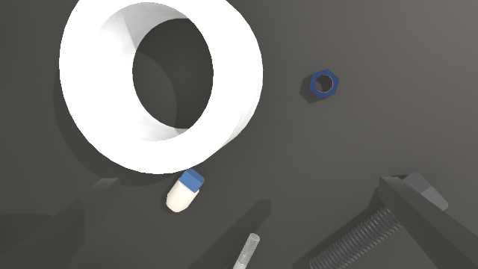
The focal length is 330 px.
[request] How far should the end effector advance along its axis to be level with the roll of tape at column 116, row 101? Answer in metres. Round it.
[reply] Still 0.08m.
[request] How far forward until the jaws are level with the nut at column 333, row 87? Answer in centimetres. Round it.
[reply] Approx. 7cm.
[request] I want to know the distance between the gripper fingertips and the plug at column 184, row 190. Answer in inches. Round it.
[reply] 4in in a straight line.
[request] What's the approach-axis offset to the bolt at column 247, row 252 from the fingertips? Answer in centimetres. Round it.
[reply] Around 7cm to go.
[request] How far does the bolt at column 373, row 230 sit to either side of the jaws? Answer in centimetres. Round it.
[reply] It comes to 8cm right.
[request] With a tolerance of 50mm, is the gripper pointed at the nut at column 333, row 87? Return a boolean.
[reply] false
